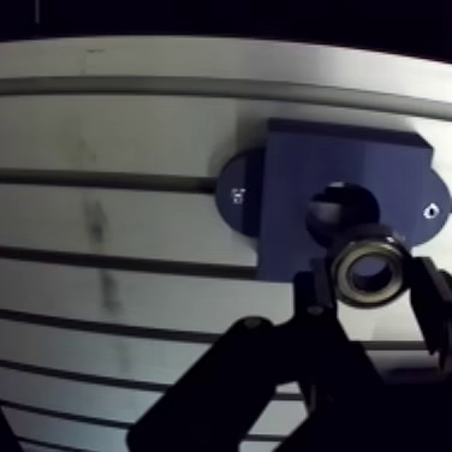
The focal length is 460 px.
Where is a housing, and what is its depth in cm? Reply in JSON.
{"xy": [301, 168], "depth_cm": 20.1}
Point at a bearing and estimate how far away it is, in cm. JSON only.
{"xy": [369, 271], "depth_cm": 18.2}
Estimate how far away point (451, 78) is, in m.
0.206
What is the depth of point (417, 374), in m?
0.294
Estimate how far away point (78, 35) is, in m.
0.190
